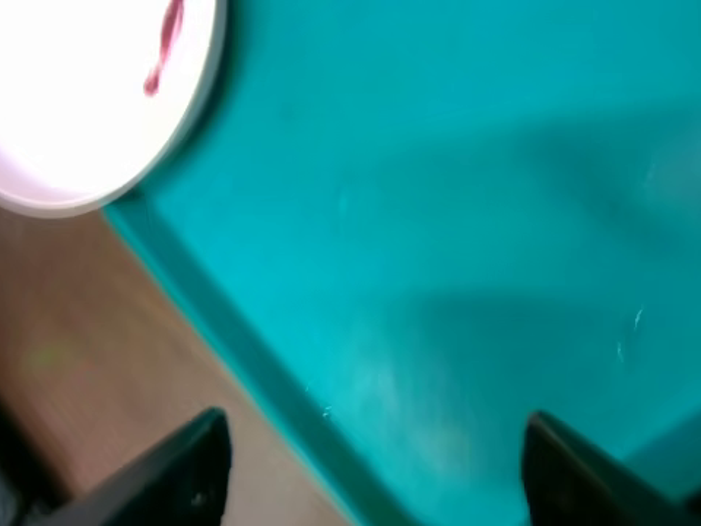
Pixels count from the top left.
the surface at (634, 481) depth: 2.5in.
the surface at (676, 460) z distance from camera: 6.4in.
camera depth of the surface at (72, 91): 10.2in.
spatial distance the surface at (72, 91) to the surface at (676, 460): 12.8in.
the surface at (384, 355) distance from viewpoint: 8.1in.
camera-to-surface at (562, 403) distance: 7.0in.
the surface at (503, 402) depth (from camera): 7.4in.
